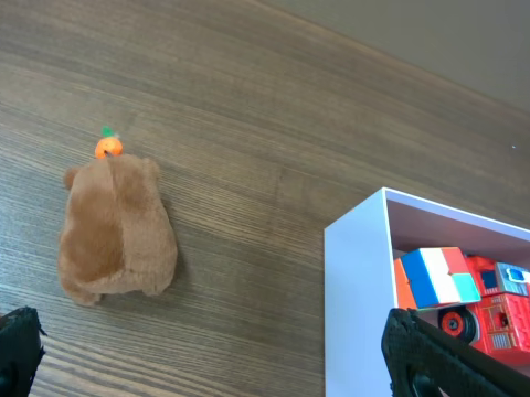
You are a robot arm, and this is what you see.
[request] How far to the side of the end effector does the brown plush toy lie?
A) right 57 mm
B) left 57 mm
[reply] B
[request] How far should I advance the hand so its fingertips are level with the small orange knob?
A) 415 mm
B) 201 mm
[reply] B
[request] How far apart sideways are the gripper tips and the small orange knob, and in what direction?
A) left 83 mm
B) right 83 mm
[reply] A
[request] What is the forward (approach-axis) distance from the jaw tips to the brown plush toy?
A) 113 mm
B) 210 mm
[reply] A
